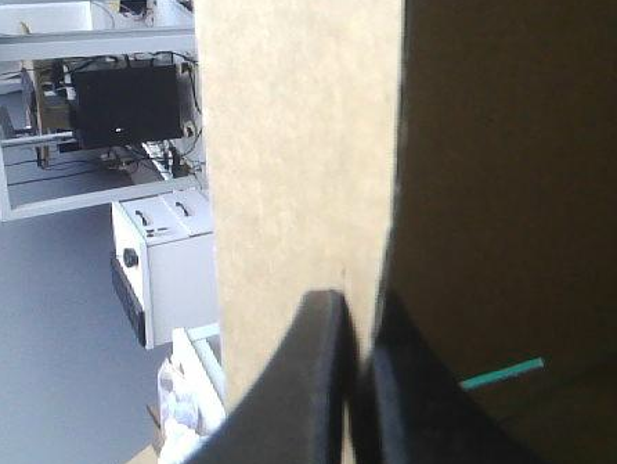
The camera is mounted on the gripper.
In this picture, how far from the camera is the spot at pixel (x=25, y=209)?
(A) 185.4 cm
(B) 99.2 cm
B

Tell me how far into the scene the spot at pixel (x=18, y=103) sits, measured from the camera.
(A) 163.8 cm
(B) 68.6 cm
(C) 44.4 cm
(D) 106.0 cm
D

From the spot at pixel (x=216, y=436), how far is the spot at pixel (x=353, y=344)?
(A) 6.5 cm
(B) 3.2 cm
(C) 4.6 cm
B

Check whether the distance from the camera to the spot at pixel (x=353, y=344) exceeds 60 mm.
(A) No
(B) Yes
B

